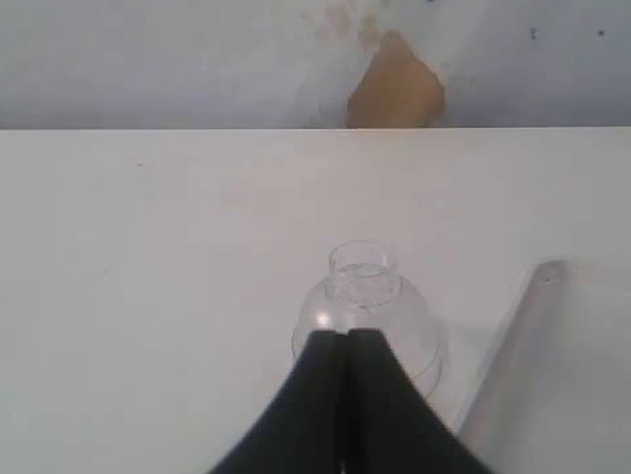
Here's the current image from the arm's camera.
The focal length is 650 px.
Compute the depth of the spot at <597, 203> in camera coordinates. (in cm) About 55 cm from the camera.
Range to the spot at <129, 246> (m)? About 0.53 m from the camera.
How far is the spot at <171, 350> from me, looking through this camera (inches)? Roughly 17 in.
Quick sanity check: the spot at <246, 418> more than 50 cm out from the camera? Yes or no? no
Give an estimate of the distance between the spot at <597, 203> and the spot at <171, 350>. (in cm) 37 cm or so.
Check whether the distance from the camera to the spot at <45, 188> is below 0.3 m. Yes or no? no
